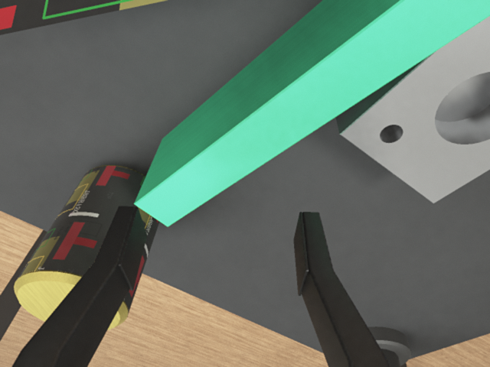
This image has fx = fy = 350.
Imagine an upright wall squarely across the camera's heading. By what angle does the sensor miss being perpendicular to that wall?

42°

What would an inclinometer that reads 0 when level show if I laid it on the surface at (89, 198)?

90°

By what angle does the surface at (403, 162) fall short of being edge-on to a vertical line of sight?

90°

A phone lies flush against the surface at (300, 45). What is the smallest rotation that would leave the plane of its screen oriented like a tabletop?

90°

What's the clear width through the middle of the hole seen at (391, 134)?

1.2 centimeters

